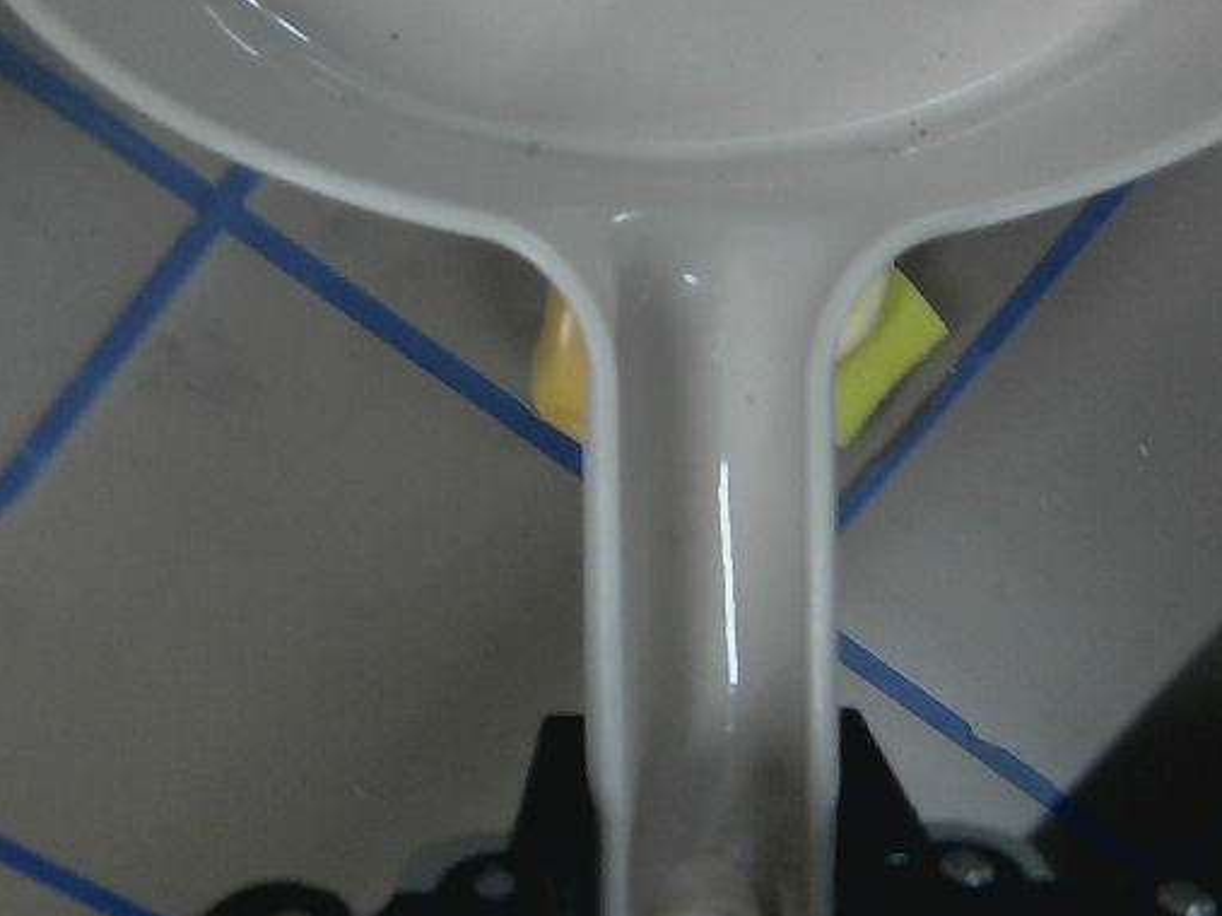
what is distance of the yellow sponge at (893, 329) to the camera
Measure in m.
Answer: ~0.374 metres
